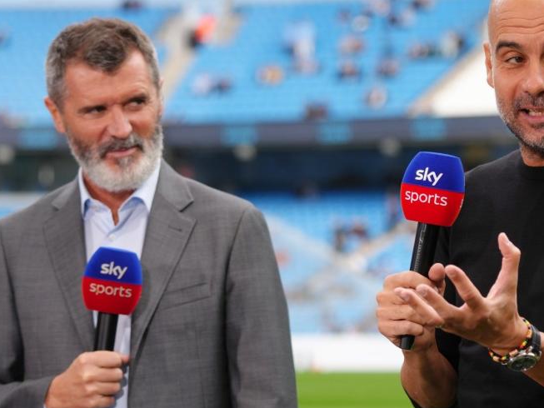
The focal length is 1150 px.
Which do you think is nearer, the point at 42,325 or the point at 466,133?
the point at 42,325

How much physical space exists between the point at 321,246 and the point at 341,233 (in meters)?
0.59

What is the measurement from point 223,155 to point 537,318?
29203mm

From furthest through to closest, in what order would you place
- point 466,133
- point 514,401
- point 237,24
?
point 237,24
point 466,133
point 514,401

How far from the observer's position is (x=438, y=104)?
30.0m

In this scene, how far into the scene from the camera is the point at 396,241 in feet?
92.7

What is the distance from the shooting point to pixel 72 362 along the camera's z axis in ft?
11.2

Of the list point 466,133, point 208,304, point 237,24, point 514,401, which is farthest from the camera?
point 237,24

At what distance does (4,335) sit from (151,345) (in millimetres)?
488

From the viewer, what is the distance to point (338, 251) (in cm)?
2841

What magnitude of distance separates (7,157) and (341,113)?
367 inches

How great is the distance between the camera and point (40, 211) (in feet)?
12.6

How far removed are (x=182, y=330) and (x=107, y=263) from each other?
1.31ft

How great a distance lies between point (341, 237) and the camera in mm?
28670

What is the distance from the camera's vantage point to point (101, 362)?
10.7ft

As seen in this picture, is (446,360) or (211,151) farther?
(211,151)

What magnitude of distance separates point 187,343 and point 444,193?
3.54 ft

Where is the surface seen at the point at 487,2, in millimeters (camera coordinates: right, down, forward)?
(6102, -5693, 32445)

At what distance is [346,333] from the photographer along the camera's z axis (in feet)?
81.5

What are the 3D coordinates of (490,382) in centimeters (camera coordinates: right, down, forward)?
(56, 46, 293)

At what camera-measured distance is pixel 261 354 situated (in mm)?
3553

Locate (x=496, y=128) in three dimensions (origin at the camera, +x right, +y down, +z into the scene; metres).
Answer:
(5.53, -1.85, 28.18)

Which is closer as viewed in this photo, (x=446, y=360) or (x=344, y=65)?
(x=446, y=360)
